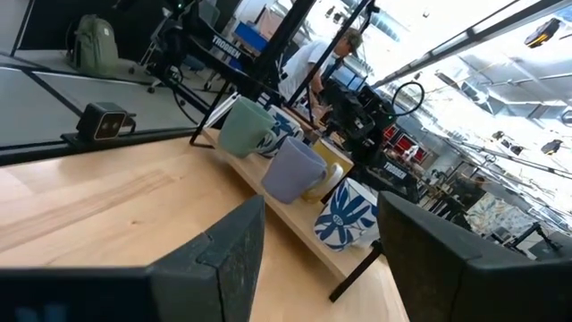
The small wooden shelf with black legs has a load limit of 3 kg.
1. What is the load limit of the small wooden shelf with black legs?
The load limit of the small wooden shelf is 3 kg.
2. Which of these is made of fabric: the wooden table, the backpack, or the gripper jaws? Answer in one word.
Backpack
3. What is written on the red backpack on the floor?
The backpack is green, not red.
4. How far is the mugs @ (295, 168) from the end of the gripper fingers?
Roughly 38.8 centimeters.
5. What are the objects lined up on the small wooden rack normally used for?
They are mugs, normally used for drinking hot drinks such as coffee or tea.
